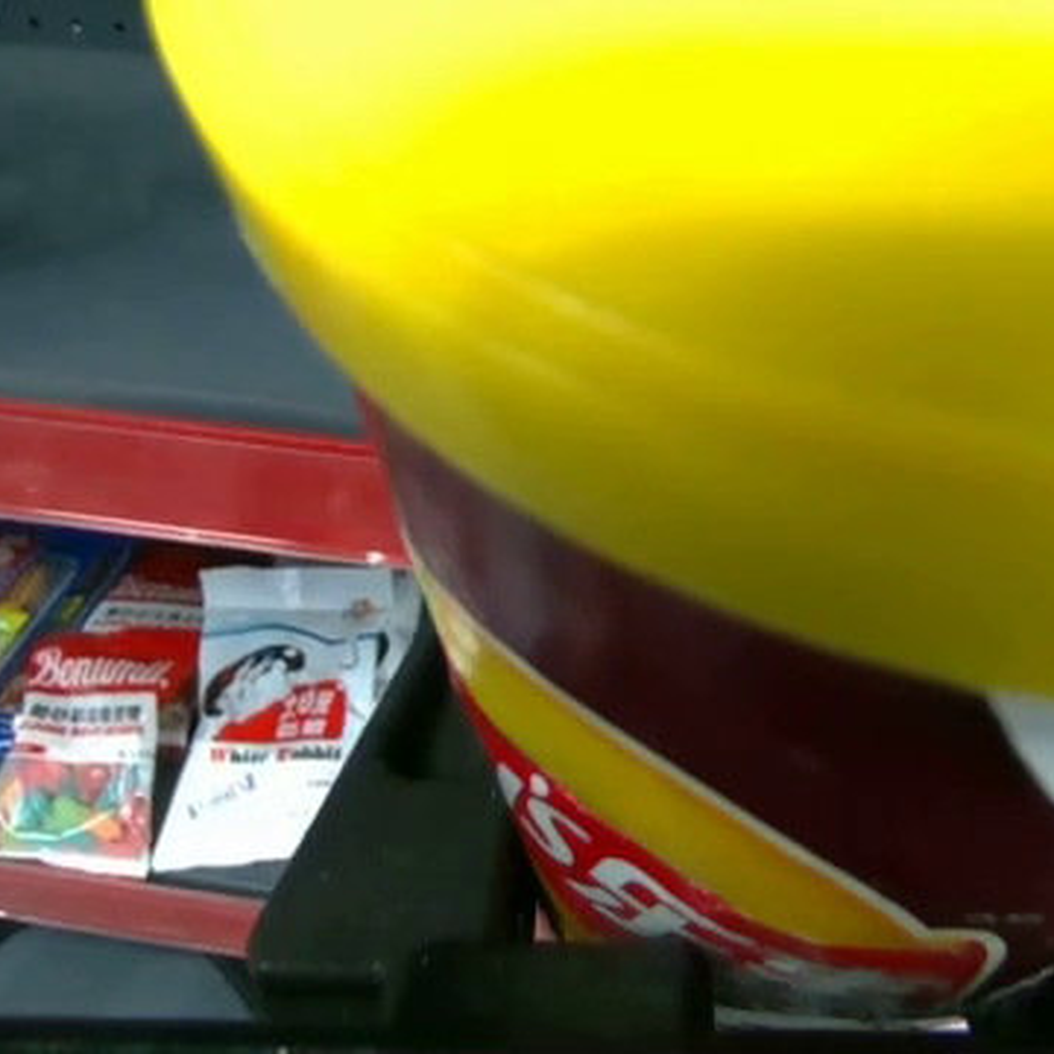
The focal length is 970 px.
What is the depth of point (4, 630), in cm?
71.7
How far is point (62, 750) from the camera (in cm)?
65.1
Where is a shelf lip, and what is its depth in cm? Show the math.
Pixel: (156, 478)
Opposite edges: (51, 521), (65, 408)
Size in pixels = √((65 − 51)² + (521 − 408)²) = 114 px
Actual size ≈ 3.9 cm
Distance = focal length × actual size / size in pixels = 970 × 3.9 / 114 = 33.2 cm
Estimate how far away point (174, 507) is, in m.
0.314
